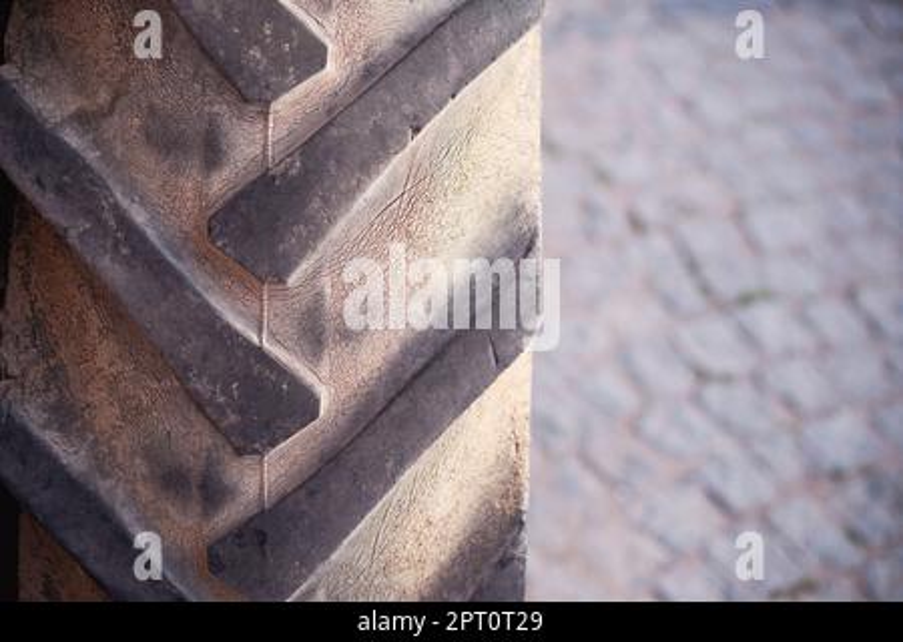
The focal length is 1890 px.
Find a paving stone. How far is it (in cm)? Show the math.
Pixel: (679, 518)
Opposite edges: (629, 506), (721, 532)
Size in pixels = sqrt((721 - 629)**2 + (532 - 506)**2) = 96 px
True size ~ 9.8 cm
Depth = focal length * true size / size in pixels = 1890 * 9.8 / 96 = 192.9 cm
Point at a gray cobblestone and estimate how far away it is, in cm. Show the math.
Pixel: (815, 532)
Opposite edges: (777, 506), (859, 562)
Size in pixels = sqrt((859 - 777)**2 + (562 - 506)**2) = 99 px
True size ~ 10.2 cm
Depth = focal length * true size / size in pixels = 1890 * 10.2 / 99 = 194.7 cm
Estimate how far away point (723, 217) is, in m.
2.30
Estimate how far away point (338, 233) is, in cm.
112.1
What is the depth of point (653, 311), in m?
2.15
